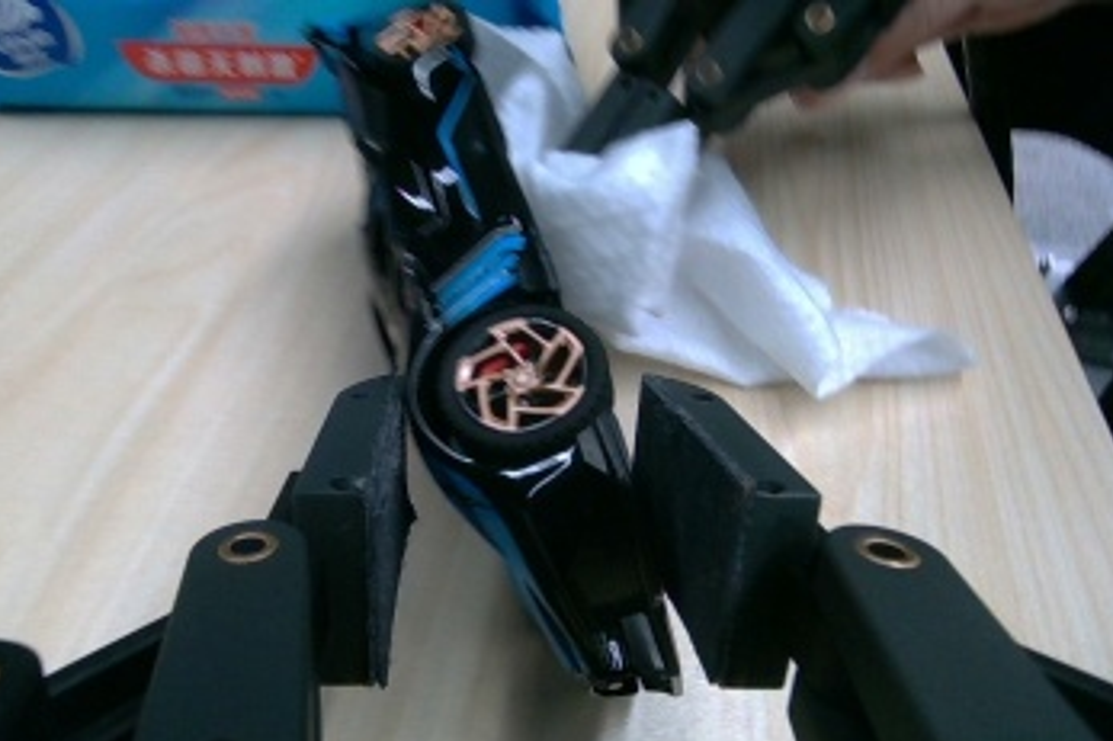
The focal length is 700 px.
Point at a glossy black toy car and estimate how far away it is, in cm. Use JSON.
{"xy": [501, 360], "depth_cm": 9.1}
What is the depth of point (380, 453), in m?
0.081
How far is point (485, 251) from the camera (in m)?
0.105
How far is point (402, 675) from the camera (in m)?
0.126
